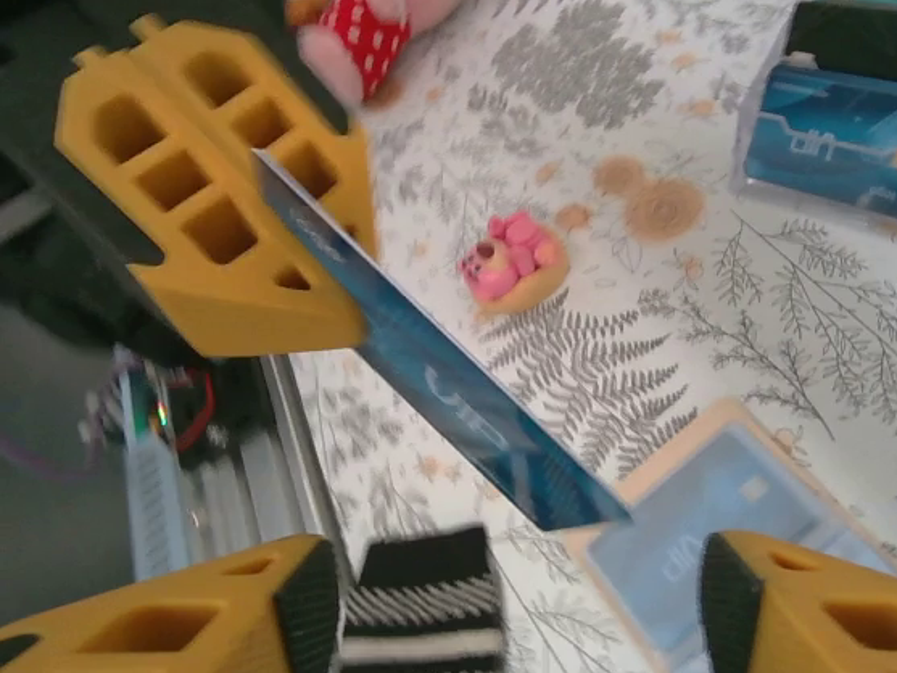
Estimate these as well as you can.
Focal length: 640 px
(1) Suppose the picture is mirrored left-to-right. Is the small pink toy near 512,256 then to the left or right of the card near 757,512?
A) left
B) right
Solution: B
(2) Reading the picture as a north-up map, is the card near 757,512 further south than the small pink toy near 512,256?
A) yes
B) no
Solution: A
(3) If you ran np.fliplr on the photo, which side would the card near 757,512 appear on, right or left?
A) left
B) right
Solution: A
